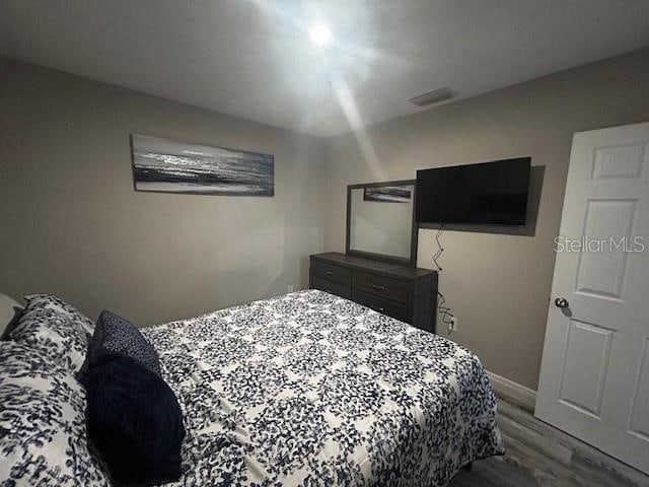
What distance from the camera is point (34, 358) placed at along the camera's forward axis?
848mm

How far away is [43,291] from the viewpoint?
2.01 m

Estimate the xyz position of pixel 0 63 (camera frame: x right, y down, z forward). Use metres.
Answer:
(-2.19, -1.21, 1.78)

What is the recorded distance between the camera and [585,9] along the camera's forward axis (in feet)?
4.26

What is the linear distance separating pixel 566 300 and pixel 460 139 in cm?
152

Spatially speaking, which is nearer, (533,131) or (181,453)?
(181,453)

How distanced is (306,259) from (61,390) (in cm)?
294

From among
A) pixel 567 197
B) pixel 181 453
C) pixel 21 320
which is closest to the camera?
pixel 181 453

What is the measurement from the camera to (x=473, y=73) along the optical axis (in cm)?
192

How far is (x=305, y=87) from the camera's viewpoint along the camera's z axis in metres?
2.17

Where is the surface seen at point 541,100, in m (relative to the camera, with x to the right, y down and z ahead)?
(1.60, -1.05, 1.95)

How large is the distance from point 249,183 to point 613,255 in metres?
3.06

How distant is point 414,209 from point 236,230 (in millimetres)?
1949

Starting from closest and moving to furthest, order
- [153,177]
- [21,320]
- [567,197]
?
[21,320] → [567,197] → [153,177]

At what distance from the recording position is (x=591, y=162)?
1.68 meters

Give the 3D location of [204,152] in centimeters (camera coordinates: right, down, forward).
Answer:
(-121, -91, 265)

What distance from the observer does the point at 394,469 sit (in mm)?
973

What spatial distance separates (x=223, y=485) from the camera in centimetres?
80

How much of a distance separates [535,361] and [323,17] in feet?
9.07

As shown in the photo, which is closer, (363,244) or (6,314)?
(6,314)

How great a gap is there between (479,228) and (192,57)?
257 centimetres

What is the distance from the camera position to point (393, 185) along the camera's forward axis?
2.96 metres

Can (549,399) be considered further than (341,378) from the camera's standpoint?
Yes
